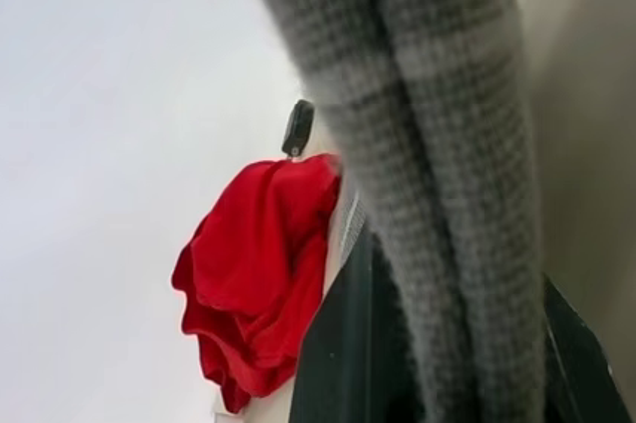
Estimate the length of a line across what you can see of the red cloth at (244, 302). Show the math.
Actual size ≈ 19.4 cm
Edges: (228, 408), (266, 161)
Apparent size = sqrt((266 - 228)^2 + (408 - 161)^2) = 250 px
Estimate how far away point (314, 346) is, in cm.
6.9
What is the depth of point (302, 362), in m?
0.068
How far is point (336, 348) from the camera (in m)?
0.066
